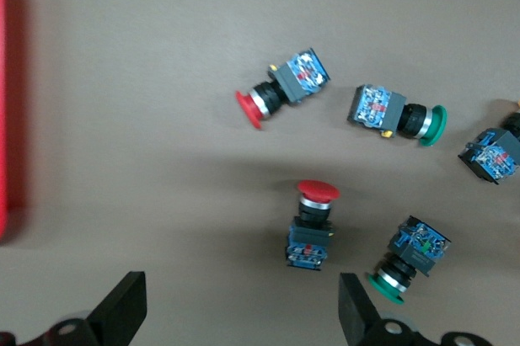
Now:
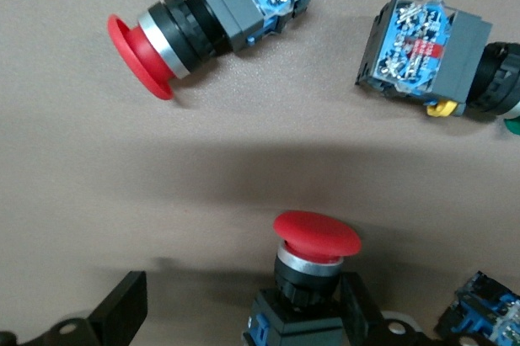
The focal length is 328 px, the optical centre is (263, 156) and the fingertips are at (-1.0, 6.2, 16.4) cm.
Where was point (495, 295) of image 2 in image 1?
[415, 224]
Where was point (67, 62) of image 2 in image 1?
[203, 108]
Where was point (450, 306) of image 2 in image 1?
[395, 234]
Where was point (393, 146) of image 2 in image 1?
[365, 150]
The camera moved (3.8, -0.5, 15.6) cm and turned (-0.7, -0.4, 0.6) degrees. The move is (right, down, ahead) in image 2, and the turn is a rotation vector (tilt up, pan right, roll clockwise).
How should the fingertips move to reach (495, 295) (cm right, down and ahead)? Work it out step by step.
Same point in image 1: (415, 224)
Lens distortion: small
Without the rotation = (415, 224) rotated by (0.7, 0.4, -0.6) degrees = (418, 218)
Shift in x = 418 - 495 = -77 px
Pixels from centre = 418 - 263 = 155 px
Depth = (focal length * move right - pixels from centre * move ahead) / shift = (328 * 3.8 - 155 * 15.6) / (-77) = (1246.4 - 2418) / (-77) = -1171.6 / (-77) = 15.2 cm
Right of the camera ≈ 10.9 cm
Down from the camera ≈ 6.5 cm
Offset = (right, down, depth) - fingertips = (10.9, 6.5, 15.2) - (-1.0, 6.2, 16.4) = (11.9, 0.3, -1.2) cm
Between the fingers? no
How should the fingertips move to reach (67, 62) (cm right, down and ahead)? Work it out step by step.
Same point in image 1: (203, 108)
Lens distortion: small
Without the rotation = (203, 108) rotated by (0.7, 0.4, -0.6) degrees = (205, 105)
Shift in x = 205 - 67 = 138 px
Pixels from centre = 205 - 263 = -58 px
Depth = (focal length * move right - pixels from centre * move ahead) / shift = (328 * 3.8 - (-58) * 15.6) / 138 = (1246.4 - (-904.8)) / 138 = 2151.2 / 138 = 15.6 cm
Right of the camera = (x - centre x) * depth / focal length = (67 - 263) * 15.6 / 328 = -9.3 cm
Down from the camera = (y - centre y) * depth / focal length = (62 - 156) * 15.6 / 328 = -4.5 cm
Offset = (right, down, depth) - fingertips = (-9.3, -4.5, 15.6) - (-1.0, 6.2, 16.4) = (-8.3, -10.7, -0.8) cm
Between the fingers? no
